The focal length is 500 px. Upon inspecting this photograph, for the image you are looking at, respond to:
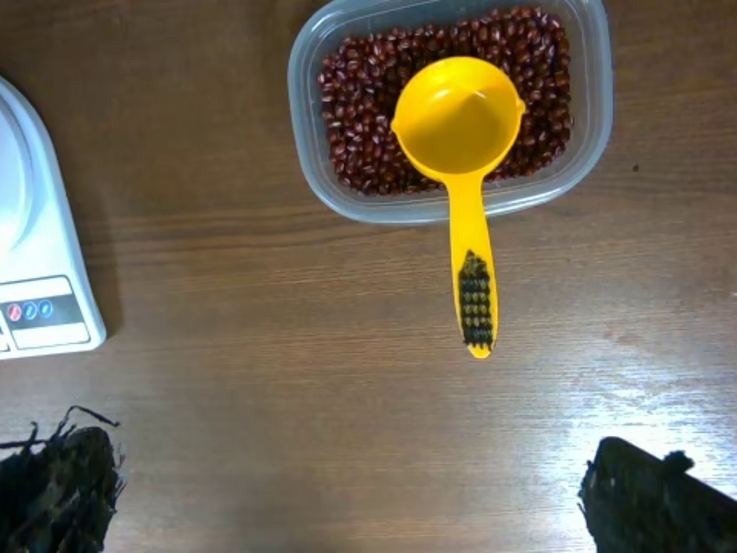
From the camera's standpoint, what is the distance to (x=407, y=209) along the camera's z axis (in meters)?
0.268

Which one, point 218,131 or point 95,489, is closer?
point 95,489

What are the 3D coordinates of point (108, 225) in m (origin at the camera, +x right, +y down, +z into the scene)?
(-0.196, -0.039, 0.369)

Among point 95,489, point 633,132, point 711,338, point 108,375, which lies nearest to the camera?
point 95,489

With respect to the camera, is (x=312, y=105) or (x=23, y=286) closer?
(x=312, y=105)

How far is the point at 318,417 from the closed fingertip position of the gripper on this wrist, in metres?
0.297

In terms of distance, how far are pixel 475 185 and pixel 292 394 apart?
8.48 inches

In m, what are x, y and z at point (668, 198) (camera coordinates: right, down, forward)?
(0.190, -0.049, 0.318)

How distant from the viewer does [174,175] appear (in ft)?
1.165

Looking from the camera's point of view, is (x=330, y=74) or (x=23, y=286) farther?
(x=23, y=286)

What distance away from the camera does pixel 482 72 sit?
0.263 meters

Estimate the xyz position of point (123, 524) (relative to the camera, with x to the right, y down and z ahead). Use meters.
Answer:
(-0.213, 0.216, 0.426)

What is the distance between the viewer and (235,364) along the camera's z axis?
0.380 metres

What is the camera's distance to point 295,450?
0.389m

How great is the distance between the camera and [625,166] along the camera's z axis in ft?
1.039

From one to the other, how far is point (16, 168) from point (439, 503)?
38.8cm

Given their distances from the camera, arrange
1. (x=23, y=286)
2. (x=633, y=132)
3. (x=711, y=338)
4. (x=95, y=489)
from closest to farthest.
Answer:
1. (x=95, y=489)
2. (x=633, y=132)
3. (x=711, y=338)
4. (x=23, y=286)

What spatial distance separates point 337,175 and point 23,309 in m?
0.273

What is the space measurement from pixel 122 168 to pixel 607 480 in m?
0.368

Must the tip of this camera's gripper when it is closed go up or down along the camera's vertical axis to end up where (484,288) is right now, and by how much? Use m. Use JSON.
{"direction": "up", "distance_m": 0.029}

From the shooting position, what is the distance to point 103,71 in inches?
13.62

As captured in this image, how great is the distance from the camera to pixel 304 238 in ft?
1.157

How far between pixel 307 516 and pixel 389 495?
0.232 ft

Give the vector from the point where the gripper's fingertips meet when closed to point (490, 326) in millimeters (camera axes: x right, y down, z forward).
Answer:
(64, -9, 160)

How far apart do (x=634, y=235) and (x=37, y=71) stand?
0.431 meters

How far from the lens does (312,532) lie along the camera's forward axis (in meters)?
0.403

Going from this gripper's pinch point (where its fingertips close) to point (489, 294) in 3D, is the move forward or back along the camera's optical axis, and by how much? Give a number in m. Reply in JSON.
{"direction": "forward", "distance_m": 0.159}
